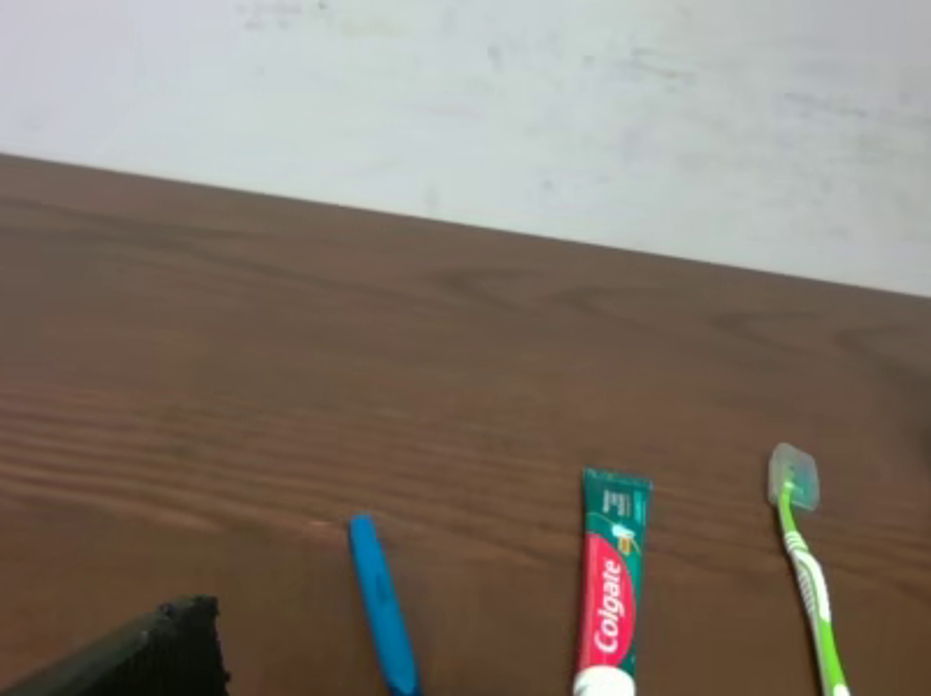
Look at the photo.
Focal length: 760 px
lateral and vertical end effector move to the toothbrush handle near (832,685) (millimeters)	100 right; 161 down
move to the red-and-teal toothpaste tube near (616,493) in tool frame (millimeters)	23 right; 137 down; 219 forward
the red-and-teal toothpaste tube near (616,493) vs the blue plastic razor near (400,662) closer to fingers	blue plastic razor
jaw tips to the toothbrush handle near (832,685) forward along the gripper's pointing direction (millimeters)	130
